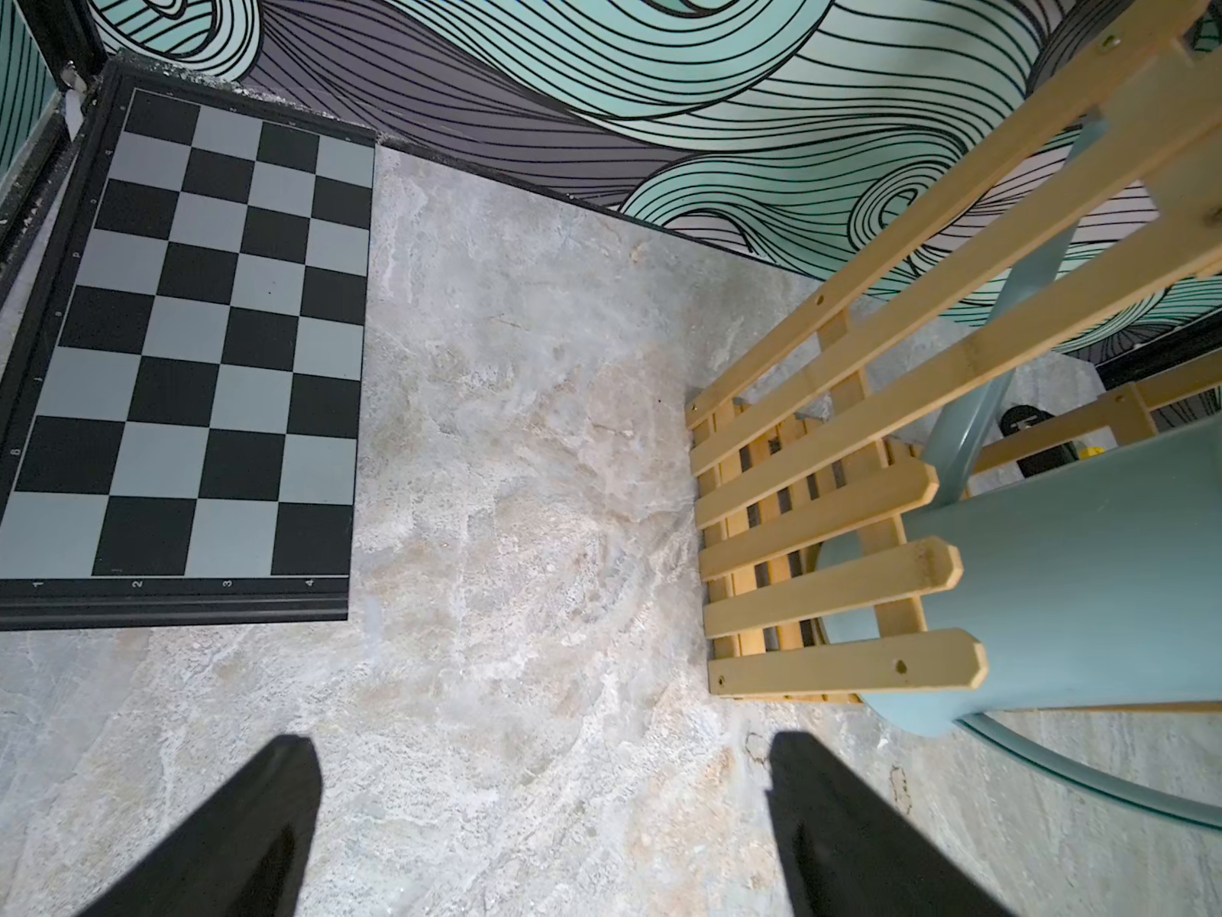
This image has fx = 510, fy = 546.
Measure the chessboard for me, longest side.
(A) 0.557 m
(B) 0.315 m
(B) 0.315 m
